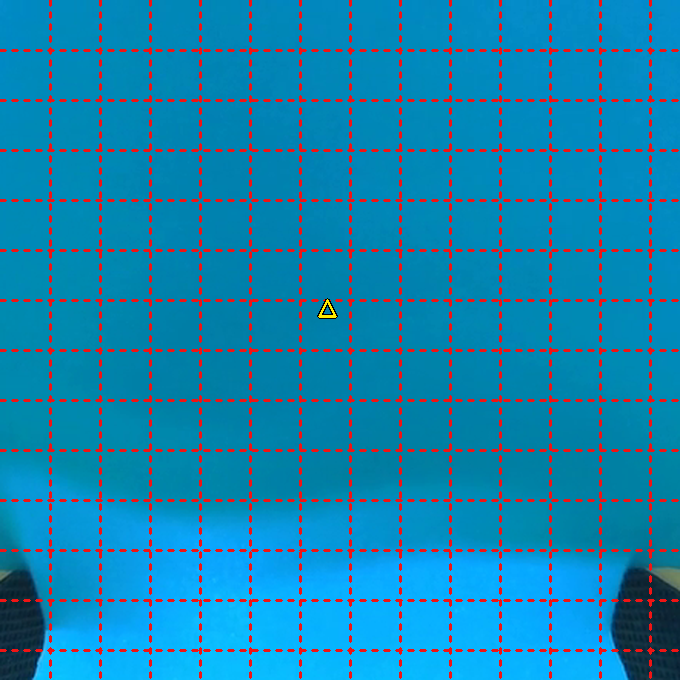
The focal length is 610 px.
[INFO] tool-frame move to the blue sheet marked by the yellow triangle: 1 millimeter to the left, 48 millimeters up and 0 millimeters back
